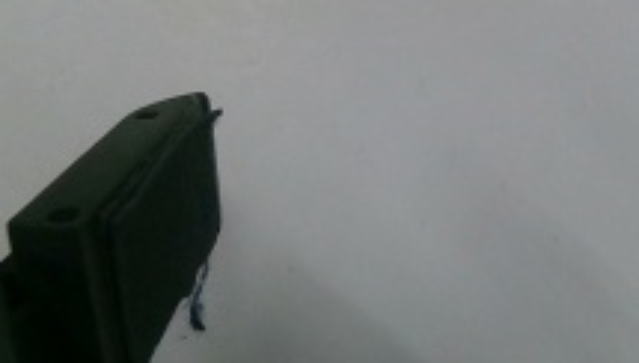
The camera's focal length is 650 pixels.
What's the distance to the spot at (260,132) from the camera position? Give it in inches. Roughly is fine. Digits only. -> 6
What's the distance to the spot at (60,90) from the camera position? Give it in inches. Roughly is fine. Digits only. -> 6
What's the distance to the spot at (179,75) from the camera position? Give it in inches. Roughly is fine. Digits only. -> 6
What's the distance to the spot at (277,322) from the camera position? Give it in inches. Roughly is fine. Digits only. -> 5
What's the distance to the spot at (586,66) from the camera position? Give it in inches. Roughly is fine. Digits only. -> 8
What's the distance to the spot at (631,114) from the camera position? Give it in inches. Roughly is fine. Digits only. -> 7
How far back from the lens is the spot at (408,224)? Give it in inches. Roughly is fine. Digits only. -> 6
